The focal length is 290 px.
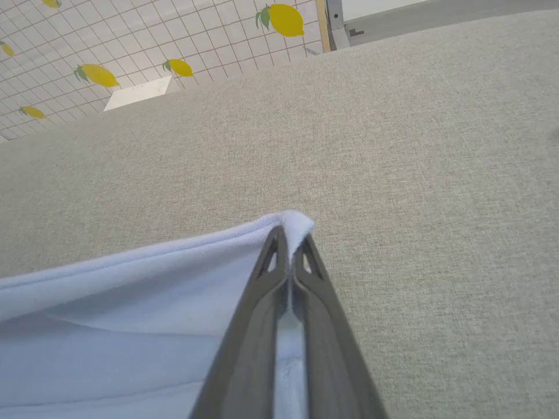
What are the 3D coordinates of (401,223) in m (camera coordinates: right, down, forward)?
(0.079, 0.009, 0.185)

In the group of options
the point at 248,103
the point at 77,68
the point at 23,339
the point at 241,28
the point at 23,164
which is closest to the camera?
the point at 23,339

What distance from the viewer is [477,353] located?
0.466ft

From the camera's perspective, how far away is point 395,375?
0.480 ft

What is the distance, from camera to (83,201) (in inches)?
11.11

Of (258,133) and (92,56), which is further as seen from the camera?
(92,56)

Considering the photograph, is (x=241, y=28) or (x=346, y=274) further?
(x=241, y=28)

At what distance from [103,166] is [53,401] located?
220 mm

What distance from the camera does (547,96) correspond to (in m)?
0.21

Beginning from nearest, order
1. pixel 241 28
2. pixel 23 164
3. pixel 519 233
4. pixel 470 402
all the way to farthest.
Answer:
pixel 470 402 → pixel 519 233 → pixel 23 164 → pixel 241 28

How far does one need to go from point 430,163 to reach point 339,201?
0.231 feet

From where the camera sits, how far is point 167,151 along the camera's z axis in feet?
0.96

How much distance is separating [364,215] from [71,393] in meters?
0.22

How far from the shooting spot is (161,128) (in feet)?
1.06

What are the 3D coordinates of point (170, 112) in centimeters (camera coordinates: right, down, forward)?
(-13.0, -11.7, 34.3)

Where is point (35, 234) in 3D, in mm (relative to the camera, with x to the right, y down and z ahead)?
(-240, 25, 276)

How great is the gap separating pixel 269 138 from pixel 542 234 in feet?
0.67

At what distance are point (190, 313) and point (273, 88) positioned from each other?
0.800ft

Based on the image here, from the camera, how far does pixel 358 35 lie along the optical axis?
0.93 metres

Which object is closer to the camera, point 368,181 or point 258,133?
point 368,181

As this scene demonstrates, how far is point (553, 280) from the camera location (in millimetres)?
150

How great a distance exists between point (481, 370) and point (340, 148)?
16.7 centimetres

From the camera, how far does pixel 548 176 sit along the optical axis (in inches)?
7.10
